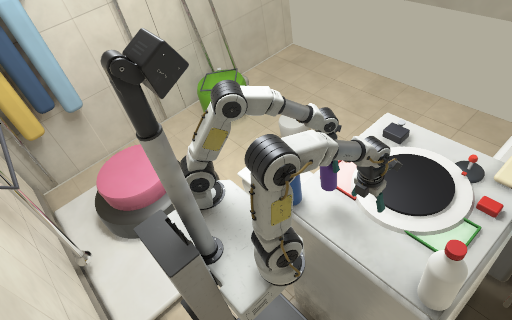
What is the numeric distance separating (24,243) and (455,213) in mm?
1939

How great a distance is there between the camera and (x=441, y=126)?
2.877 m

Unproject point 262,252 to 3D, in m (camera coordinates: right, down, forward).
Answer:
(0.015, 0.220, 0.828)

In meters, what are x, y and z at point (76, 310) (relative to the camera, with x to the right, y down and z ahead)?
(-0.911, 0.764, 1.765)

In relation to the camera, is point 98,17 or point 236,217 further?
point 98,17

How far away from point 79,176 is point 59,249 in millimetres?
969

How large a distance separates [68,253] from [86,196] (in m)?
0.565

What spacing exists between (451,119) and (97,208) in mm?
2905

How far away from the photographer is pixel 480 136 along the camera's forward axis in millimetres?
2733

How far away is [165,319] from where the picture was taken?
83.28 inches

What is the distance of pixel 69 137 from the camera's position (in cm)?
299.6

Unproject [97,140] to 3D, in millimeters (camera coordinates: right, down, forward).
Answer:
(-1450, -178, 3179)

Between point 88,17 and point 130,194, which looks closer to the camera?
point 130,194

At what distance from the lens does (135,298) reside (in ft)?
7.146

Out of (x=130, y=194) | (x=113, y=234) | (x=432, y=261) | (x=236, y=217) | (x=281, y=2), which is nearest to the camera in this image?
(x=432, y=261)

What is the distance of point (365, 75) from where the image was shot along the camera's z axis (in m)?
3.551

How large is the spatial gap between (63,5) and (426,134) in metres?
2.569

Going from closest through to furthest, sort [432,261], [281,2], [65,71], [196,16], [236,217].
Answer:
[432,261] < [236,217] < [65,71] < [196,16] < [281,2]

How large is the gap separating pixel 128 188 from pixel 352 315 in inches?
65.26

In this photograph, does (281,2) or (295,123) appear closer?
(295,123)

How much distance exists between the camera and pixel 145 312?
2.104 meters

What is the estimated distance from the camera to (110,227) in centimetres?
247.1

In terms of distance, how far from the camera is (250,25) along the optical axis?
146.59 inches
